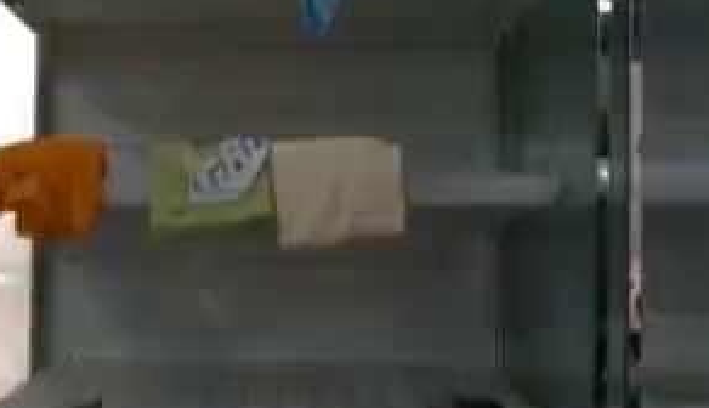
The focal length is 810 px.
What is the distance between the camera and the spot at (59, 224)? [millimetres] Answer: 1173mm.
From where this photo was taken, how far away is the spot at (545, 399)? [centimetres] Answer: 133.5cm.
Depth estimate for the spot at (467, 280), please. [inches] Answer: 62.9in.
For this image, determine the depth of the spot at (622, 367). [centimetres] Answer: 112.1cm.
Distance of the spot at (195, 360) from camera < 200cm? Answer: Yes.
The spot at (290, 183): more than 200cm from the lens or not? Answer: No.
